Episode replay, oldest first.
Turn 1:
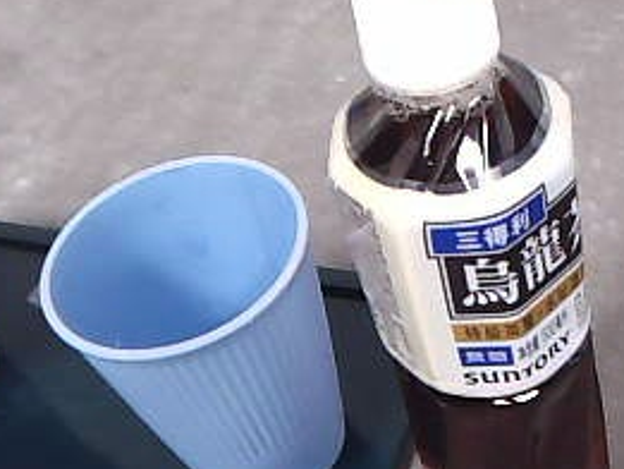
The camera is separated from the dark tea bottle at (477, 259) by 10 in.
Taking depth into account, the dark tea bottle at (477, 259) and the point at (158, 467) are 8 in apart.
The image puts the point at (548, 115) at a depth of 10 in.
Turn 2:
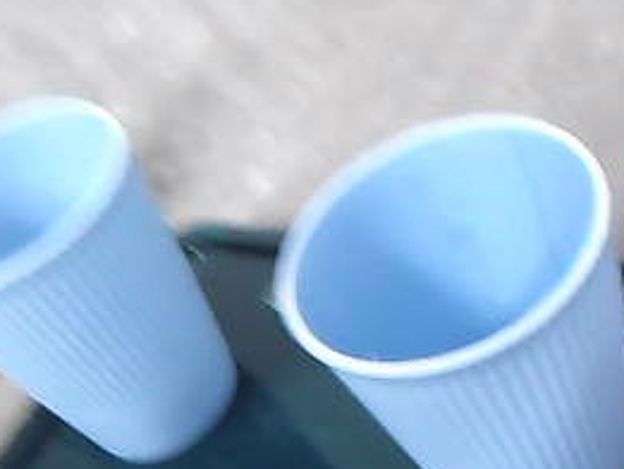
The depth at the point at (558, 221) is 11 in.
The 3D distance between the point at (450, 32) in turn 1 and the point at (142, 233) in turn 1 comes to 6 in.
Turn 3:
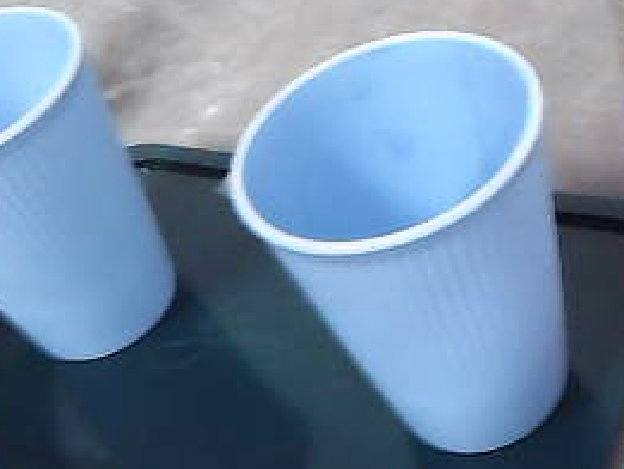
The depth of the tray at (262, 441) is 14 in.
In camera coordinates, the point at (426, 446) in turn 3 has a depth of 13 in.
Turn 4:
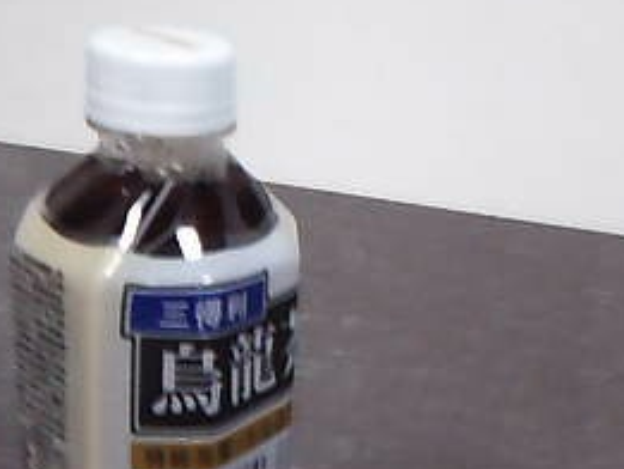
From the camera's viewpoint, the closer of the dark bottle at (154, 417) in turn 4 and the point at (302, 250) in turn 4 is the dark bottle at (154, 417) in turn 4.
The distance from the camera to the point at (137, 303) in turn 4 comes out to 9 in.
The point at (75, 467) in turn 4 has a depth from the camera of 9 in.
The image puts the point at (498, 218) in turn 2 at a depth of 11 in.
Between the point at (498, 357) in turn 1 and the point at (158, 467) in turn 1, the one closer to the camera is the point at (498, 357) in turn 1.
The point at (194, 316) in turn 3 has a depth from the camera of 16 in.
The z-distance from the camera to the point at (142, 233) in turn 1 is 15 in.
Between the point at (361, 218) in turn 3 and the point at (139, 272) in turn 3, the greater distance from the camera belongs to the point at (139, 272) in turn 3.
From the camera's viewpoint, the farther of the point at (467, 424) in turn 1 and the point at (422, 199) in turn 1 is the point at (467, 424) in turn 1.
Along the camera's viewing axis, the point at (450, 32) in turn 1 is 9 in out.
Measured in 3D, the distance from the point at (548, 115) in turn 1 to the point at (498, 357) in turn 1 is 3 in.
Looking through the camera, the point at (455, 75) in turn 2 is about 19 in away.
